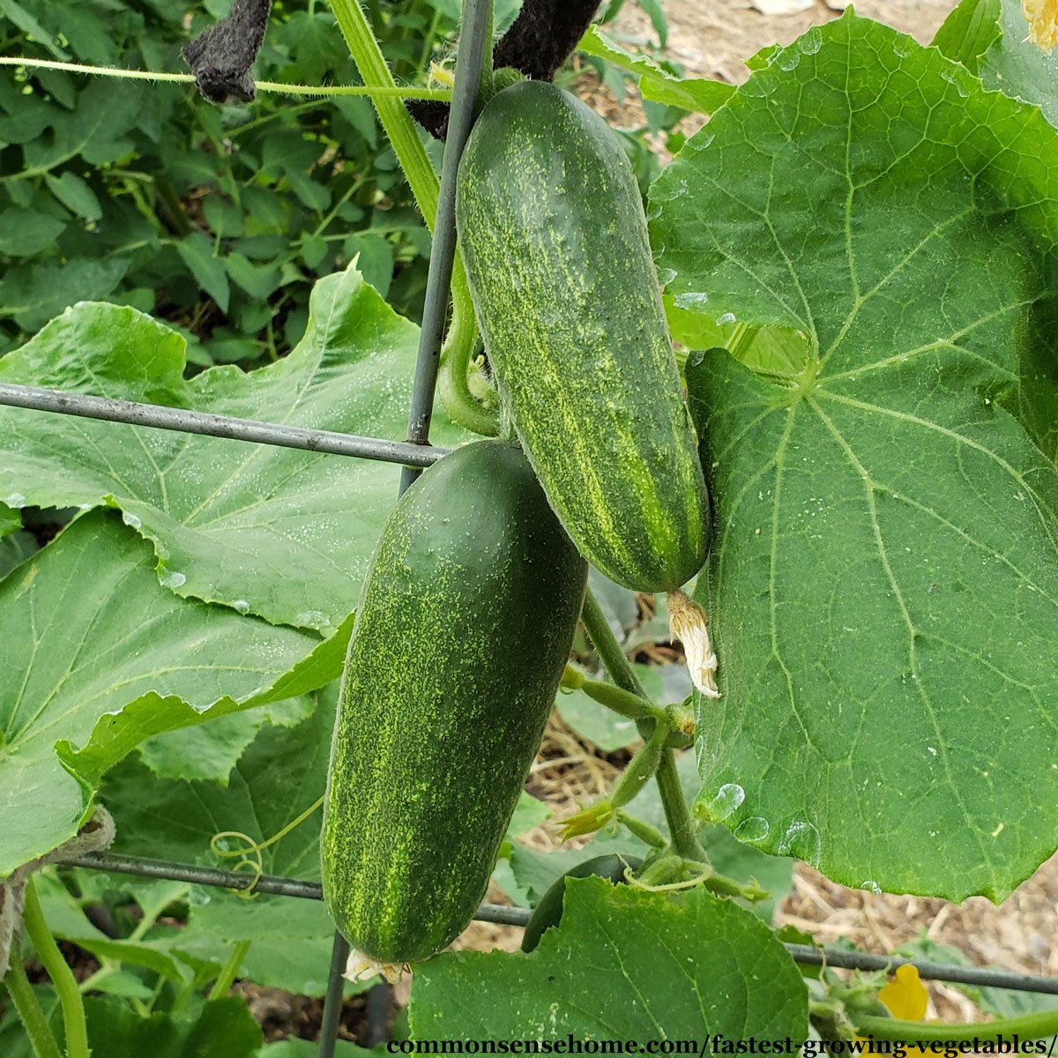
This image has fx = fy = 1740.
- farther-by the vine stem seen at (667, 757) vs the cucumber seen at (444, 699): 77 millimetres
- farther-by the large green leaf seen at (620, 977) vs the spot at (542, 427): 57 millimetres
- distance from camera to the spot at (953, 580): 386 millimetres
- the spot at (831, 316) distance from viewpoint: 407 millimetres
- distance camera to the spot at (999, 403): 402 millimetres
